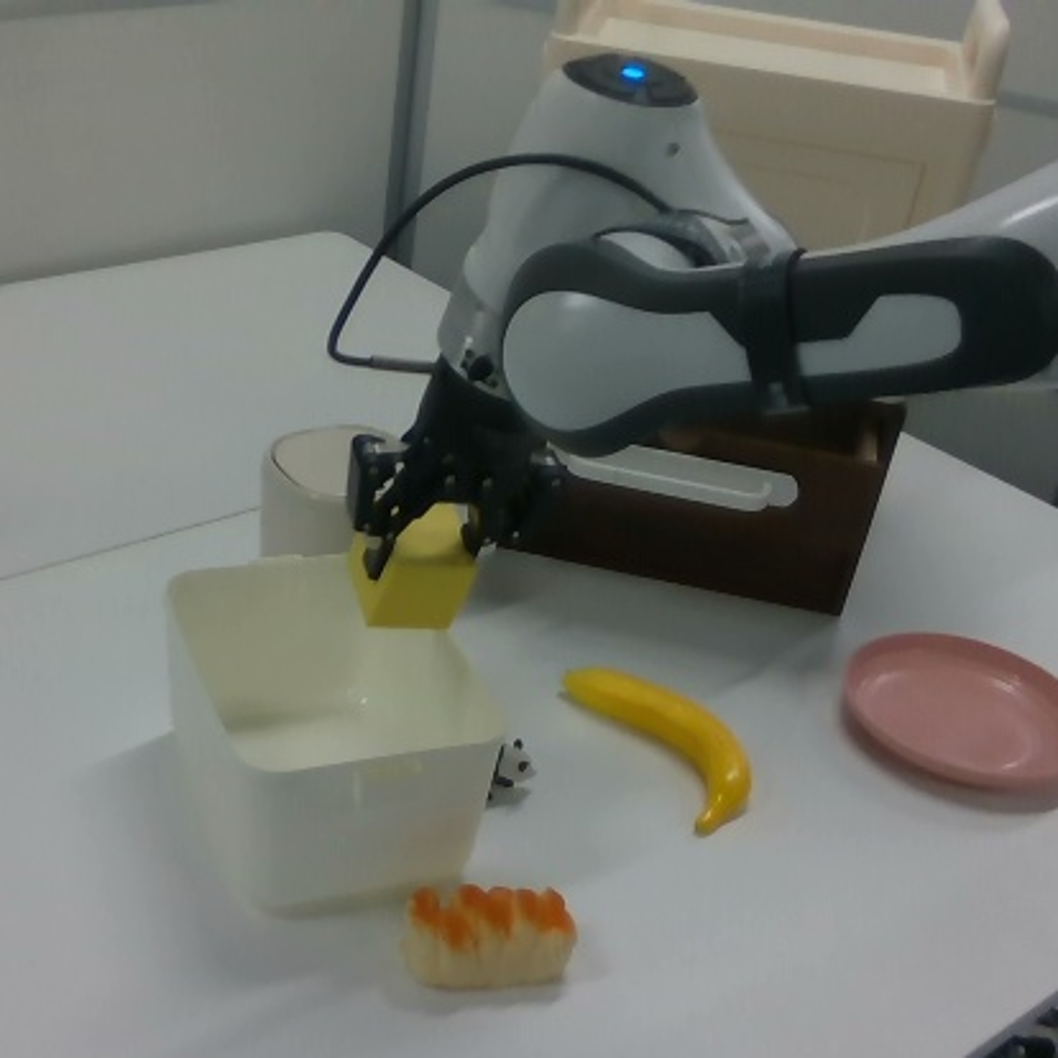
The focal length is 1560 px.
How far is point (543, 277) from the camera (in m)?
0.72
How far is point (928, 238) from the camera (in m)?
0.63
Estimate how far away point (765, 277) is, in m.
0.66
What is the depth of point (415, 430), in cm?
93.1
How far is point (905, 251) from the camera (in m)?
0.62
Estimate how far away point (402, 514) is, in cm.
96.3
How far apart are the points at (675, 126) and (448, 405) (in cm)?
20.7
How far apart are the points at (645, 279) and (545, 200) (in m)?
0.12
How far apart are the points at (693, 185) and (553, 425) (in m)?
0.14
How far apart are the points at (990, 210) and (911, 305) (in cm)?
4.8
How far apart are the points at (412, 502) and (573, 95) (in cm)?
27.4
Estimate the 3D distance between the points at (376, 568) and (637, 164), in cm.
32.4
